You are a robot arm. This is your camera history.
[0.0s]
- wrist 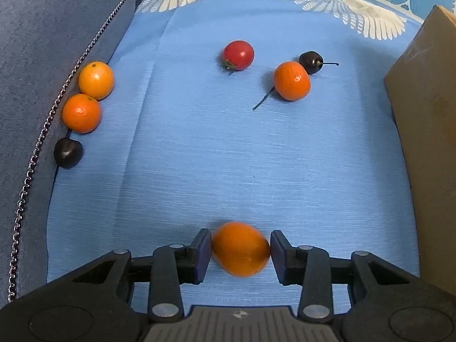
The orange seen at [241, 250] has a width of 3.1 centimetres.
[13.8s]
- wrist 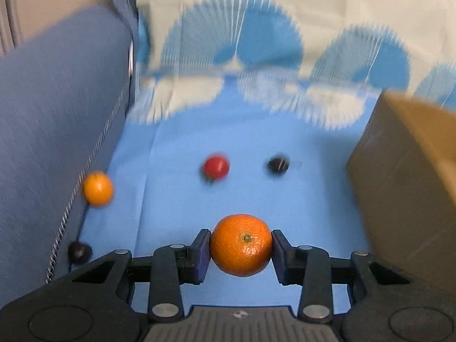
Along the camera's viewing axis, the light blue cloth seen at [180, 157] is 34.1 centimetres out.
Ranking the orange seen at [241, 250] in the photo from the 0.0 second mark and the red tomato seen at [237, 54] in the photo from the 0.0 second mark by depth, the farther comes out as the red tomato.
